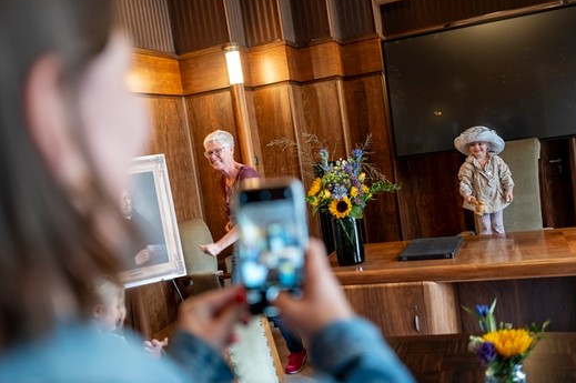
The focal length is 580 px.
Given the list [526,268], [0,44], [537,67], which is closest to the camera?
[0,44]

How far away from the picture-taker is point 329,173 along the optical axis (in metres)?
3.17

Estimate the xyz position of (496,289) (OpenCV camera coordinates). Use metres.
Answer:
(1.08, 0.51, 3.08)

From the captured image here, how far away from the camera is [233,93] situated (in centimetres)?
465

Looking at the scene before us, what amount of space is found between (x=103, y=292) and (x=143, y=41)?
312cm

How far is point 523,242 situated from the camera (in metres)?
3.22

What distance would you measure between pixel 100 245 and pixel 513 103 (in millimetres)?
4816

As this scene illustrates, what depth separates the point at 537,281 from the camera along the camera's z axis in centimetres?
307

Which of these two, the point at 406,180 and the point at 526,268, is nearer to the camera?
the point at 526,268

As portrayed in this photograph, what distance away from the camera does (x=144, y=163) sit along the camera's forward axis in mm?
3156

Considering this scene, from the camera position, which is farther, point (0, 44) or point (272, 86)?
point (272, 86)

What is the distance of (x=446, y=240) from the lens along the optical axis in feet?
11.2

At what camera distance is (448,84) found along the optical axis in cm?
484

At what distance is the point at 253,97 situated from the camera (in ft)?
16.4

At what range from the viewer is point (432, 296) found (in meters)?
2.91

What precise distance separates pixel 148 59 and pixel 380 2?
2.12 meters

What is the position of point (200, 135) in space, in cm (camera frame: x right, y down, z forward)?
(-74, -47, 489)

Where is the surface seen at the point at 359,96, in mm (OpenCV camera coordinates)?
(630, -850, 5262)

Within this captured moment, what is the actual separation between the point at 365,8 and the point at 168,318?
10.2ft

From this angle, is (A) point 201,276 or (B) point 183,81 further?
(B) point 183,81

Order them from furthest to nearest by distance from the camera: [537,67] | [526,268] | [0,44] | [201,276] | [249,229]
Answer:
[537,67]
[201,276]
[526,268]
[249,229]
[0,44]

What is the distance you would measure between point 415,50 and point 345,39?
680 mm

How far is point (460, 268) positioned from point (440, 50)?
2.49 meters
